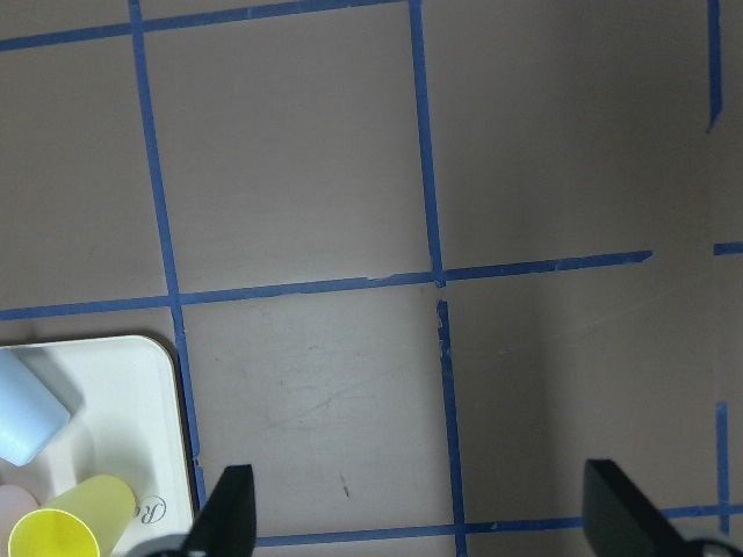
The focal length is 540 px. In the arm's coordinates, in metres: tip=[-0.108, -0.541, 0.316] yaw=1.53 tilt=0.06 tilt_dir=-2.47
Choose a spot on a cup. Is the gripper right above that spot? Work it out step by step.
Cup: at (84, 521)
Spot straight below the gripper: (405, 319)
Error right in the image ≈ -0.262 m
Error up in the image ≈ -0.151 m
Image right, in the arm's axes = (cos(yaw), sin(yaw)) = (cos(1.53), sin(1.53)) = (0.041, 0.999)
Image up, in the arm's axes = (-sin(yaw), cos(yaw)) = (-0.999, 0.041)
Move = error right · image right + error up · image up = -0.262 · (0.041, 0.999) + (-0.151) · (-0.999, 0.041) = (0.140, -0.268) m
Goal = tip + move = (-0.108, -0.541) + (0.140, -0.268) = (0.032, -0.809) m
Distance to move = √(0.140² + (-0.268)²) = 0.302 m
Lined up (within 0.02 m)? 0.302 ≥ 0.02, so no
